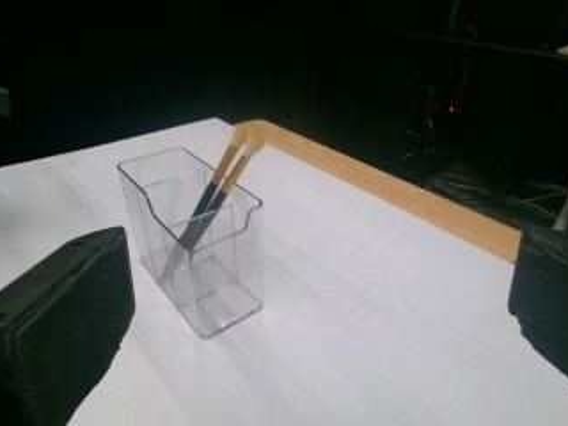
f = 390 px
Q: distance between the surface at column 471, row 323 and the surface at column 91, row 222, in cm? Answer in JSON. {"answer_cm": 39.2}
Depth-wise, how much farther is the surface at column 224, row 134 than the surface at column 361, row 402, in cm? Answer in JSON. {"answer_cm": 40.3}
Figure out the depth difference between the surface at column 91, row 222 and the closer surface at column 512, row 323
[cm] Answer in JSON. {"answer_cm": 10.6}
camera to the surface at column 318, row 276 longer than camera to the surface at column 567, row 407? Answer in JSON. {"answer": true}
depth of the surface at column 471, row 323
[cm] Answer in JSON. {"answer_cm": 31.8}
